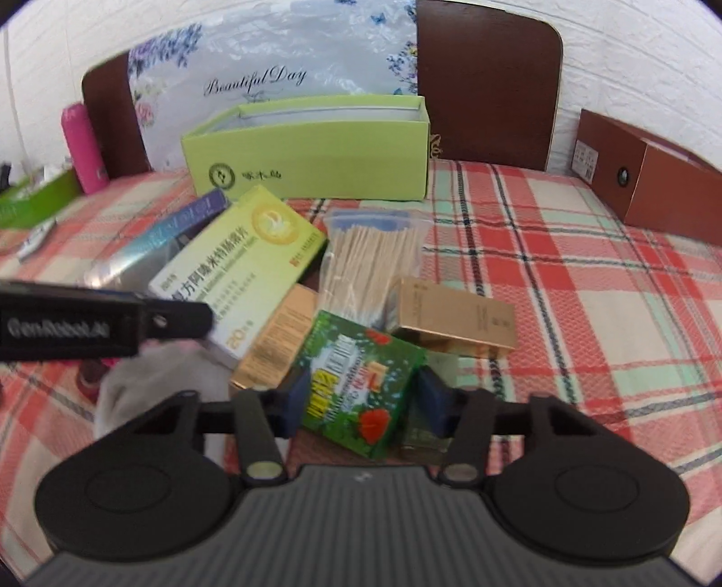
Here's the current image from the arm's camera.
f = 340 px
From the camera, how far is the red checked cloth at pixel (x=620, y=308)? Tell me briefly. The red checked cloth at pixel (x=620, y=308) sits about 9.0 in away.
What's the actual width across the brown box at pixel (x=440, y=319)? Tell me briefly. I'd say 1.4 in.
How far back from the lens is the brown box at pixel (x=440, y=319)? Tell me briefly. 7.0 in or so.
